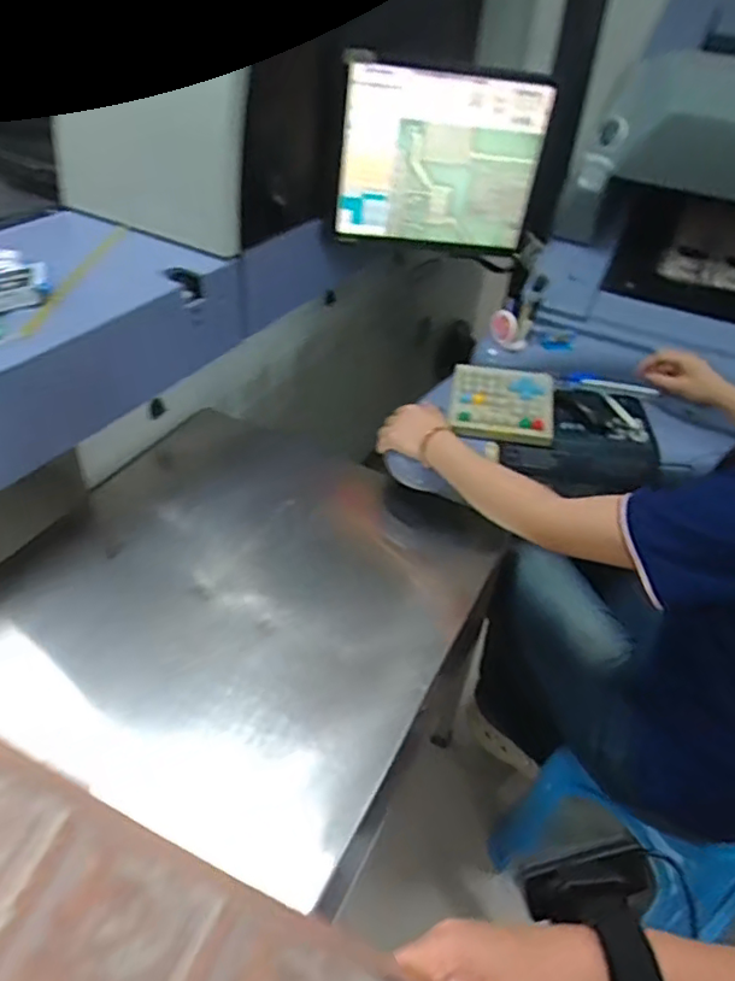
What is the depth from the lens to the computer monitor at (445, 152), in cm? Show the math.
Edges: (340, 144), (538, 165)
Physical size across the line of sight ≈ 34.8 cm
Size in the image = √((538 − 340)² + (165 − 144)²) = 199 px
Focal length ≈ 690 px
Distance from the camera = focal length × physical size ÷ size in the image = 690 × 34.8 ÷ 199 = 120.7 cm
